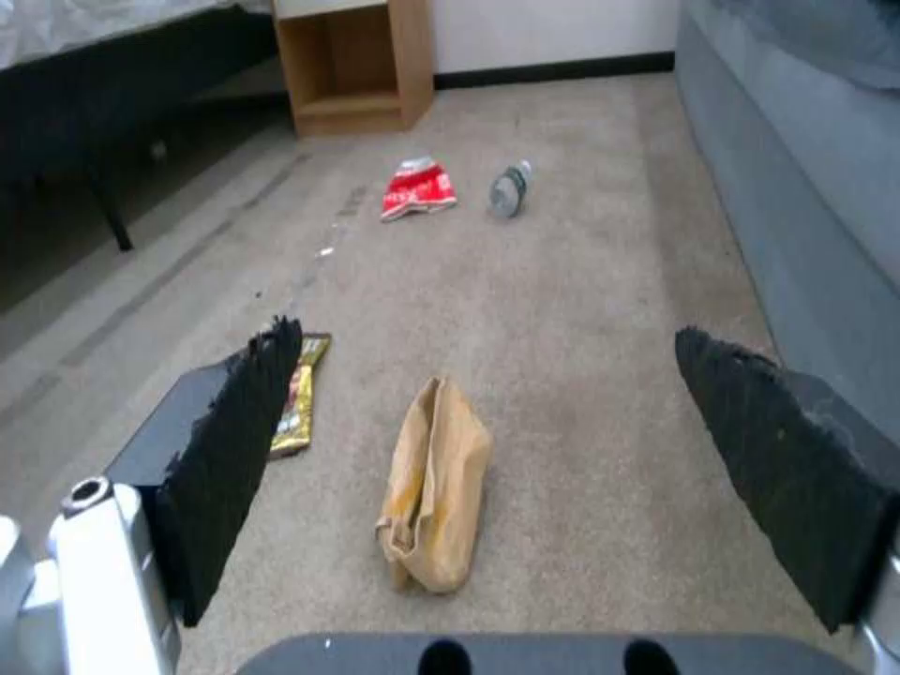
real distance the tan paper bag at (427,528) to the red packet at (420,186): 0.709 metres
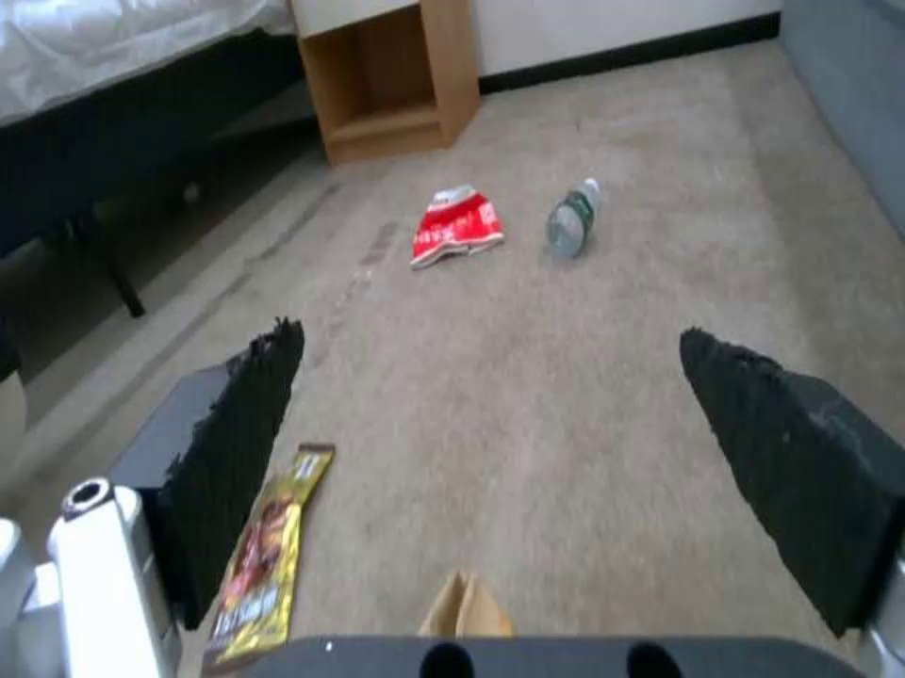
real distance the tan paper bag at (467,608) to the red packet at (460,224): 0.586 metres
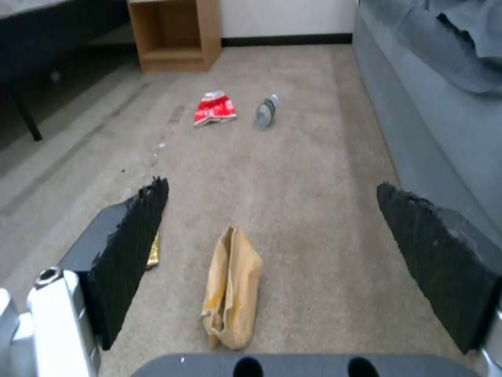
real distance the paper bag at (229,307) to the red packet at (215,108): 0.701 metres
